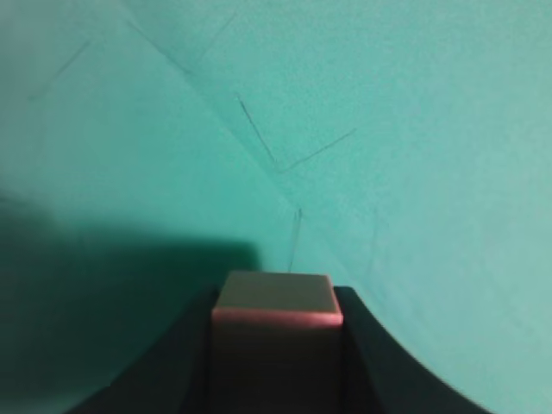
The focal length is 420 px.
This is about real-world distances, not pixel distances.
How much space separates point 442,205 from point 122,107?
0.122 m

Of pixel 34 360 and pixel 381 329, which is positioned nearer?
pixel 381 329

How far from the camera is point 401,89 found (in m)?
0.152

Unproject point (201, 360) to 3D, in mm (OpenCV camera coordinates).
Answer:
(-16, 35, 88)

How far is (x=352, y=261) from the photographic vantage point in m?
0.161

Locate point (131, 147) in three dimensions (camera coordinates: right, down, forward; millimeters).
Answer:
(-53, -16, 154)

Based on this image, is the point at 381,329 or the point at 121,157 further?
the point at 121,157

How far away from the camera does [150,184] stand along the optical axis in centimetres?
15.5

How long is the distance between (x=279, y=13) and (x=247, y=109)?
35mm

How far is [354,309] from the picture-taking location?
0.342ft

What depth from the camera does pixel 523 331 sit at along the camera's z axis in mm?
169

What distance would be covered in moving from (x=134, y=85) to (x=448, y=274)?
0.448 feet

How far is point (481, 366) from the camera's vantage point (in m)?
0.079

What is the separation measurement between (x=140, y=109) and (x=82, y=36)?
1.24 inches

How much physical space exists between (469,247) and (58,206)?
15.5 centimetres

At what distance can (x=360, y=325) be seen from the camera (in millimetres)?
96

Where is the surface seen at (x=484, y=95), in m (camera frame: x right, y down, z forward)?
(0.074, -0.034, 0.153)

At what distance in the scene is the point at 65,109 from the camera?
0.499 feet

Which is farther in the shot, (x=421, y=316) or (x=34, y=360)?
(x=34, y=360)

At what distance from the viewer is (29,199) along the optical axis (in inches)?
6.14

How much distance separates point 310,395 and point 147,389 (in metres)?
0.039
